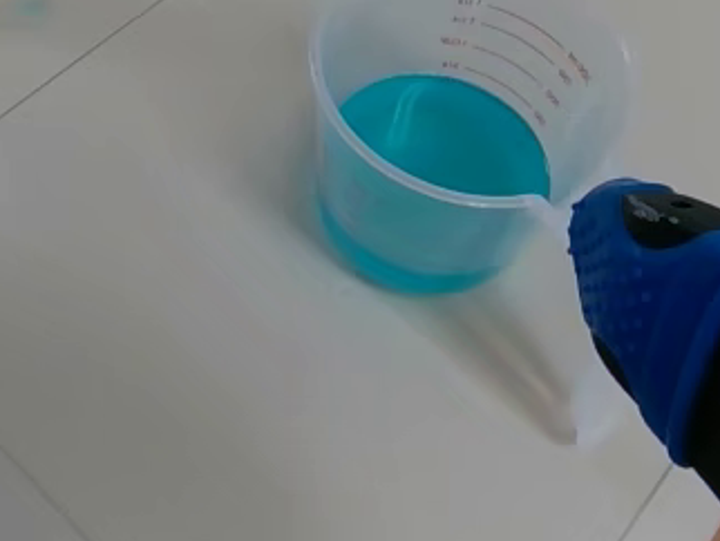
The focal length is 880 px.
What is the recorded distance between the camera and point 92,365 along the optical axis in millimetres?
278

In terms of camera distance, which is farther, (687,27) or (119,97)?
(687,27)

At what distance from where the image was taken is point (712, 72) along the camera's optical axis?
1.176ft

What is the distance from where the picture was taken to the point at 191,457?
27.1 centimetres

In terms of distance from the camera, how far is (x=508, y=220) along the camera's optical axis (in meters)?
0.24

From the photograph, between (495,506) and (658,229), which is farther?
(495,506)

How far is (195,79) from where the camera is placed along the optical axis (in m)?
0.33

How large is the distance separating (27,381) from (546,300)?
0.569 ft

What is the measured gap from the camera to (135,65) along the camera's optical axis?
12.86 inches

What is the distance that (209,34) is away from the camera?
0.34m

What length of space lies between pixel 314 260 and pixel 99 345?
0.252 ft

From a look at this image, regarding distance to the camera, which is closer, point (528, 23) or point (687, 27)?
point (528, 23)

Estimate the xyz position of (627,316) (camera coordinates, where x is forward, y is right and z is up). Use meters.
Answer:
(0.105, 0.031, -0.005)

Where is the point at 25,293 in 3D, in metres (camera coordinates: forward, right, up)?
(0.285, -0.111, -0.008)

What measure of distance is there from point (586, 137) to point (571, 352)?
74 millimetres

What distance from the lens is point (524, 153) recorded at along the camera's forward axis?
11.86 inches

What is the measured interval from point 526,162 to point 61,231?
16.1 centimetres

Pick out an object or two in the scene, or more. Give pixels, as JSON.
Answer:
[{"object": "blue beaker", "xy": [452, 139]}]
